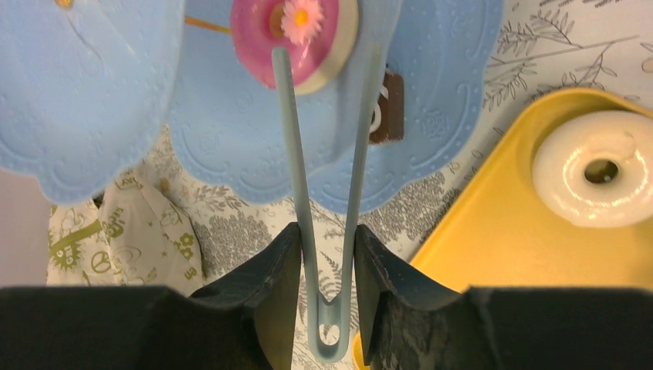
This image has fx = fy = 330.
- dist the surface at (292, 51) to the surface at (585, 294): 14.9 cm.
- dist the surface at (291, 269) to the surface at (321, 87): 10.6 cm.
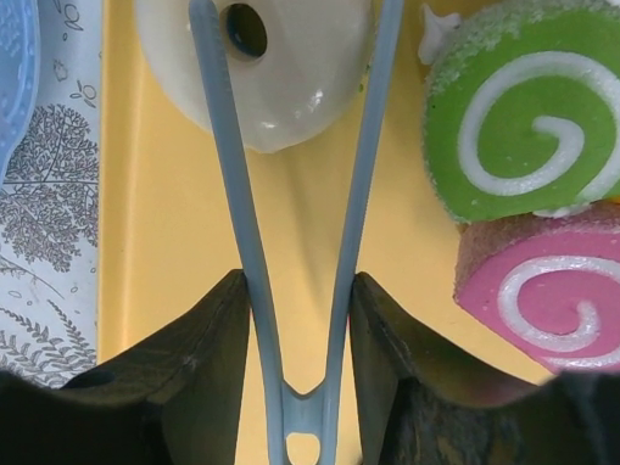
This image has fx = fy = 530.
- dist the surface at (453, 263) to the surface at (402, 130): 5.1 cm.
- dist the surface at (275, 380) to the surface at (573, 186): 9.2 cm.
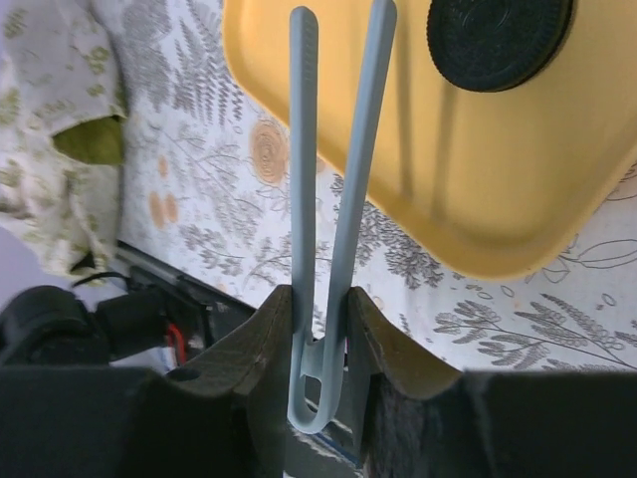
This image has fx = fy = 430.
- dist the surface at (303, 99) to the surface at (39, 77): 38.0 cm.
- dist the surface at (634, 34) to the surface at (508, 256): 7.7 cm.
